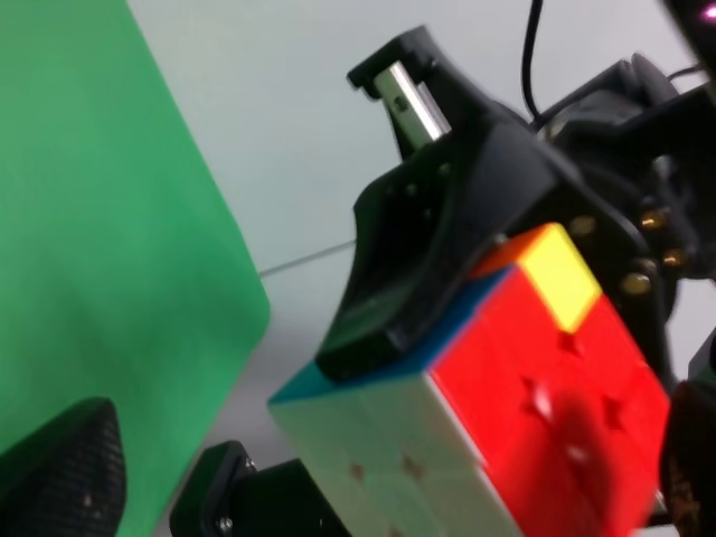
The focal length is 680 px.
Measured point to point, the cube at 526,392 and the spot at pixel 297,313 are 627 millimeters apart.
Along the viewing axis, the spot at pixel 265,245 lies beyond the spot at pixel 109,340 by 250 millimeters.
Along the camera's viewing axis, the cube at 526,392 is 134 millimeters out.
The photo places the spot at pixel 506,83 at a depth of 640 millimeters.
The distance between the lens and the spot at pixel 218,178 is 678 millimeters.
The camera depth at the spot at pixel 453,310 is 140 millimeters.
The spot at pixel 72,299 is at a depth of 439 millimeters.
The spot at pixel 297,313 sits 752 millimeters from the camera.
